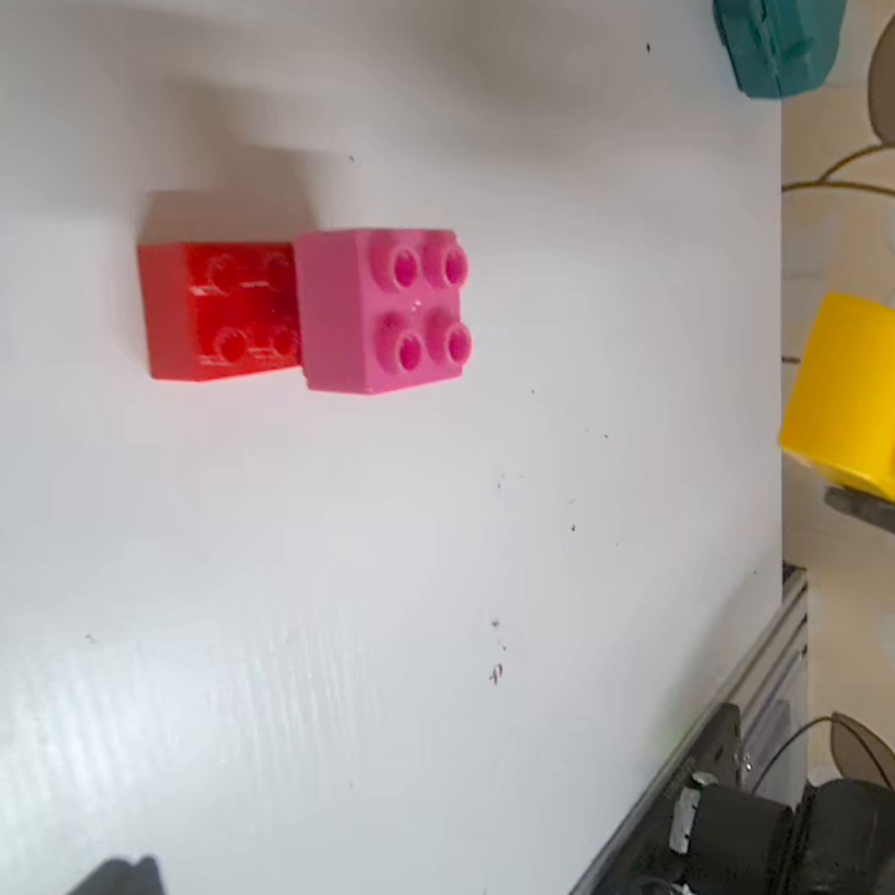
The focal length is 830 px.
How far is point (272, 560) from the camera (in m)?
0.247
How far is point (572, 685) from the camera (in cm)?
40.8
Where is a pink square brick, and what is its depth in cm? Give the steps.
Pixel: (386, 338)
Opposite edges: (299, 314), (460, 308)
Apparent span = √((460 − 299)² + (314 − 308)²) = 161 px
Actual span ≈ 3.5 cm
Distance from the camera = focal length × actual span ÷ apparent span = 830 × 3.5 ÷ 161 = 18.0 cm
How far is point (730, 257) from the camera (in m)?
0.549
